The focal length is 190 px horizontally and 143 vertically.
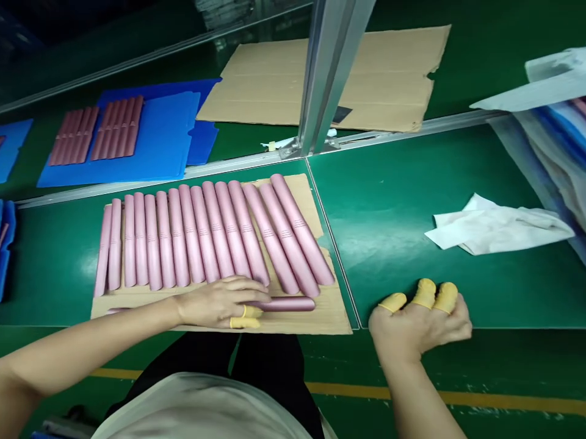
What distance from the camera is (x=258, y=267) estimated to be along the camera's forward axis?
0.351 meters

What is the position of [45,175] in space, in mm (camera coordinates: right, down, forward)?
(-748, -183, 387)

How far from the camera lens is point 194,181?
1.274ft

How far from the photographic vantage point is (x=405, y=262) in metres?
0.376

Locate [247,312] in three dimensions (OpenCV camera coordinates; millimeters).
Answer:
(-60, 163, 252)

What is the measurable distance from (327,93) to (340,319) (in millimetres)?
422

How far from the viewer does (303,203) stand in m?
0.382

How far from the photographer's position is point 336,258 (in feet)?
1.215

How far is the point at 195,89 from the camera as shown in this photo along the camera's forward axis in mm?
471

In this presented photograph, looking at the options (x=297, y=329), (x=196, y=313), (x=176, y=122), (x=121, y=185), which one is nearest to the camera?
(x=196, y=313)

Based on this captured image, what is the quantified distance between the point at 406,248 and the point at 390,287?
85 millimetres

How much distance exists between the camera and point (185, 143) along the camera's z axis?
425 millimetres

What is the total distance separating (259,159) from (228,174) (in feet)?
0.267

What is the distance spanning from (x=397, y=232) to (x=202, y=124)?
0.529 m

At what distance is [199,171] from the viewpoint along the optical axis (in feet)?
1.338

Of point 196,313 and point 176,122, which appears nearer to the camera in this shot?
point 196,313

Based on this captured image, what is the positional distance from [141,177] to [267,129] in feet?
1.138

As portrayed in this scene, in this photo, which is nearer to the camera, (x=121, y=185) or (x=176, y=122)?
(x=121, y=185)

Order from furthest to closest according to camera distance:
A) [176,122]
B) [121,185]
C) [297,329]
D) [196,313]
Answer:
[176,122] > [121,185] > [297,329] > [196,313]

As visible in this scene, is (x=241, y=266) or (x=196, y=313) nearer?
(x=196, y=313)

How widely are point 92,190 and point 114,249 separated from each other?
24.0 centimetres

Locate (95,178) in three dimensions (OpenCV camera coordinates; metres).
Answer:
(-0.537, -0.153, 0.394)

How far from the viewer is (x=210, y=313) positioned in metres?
0.238
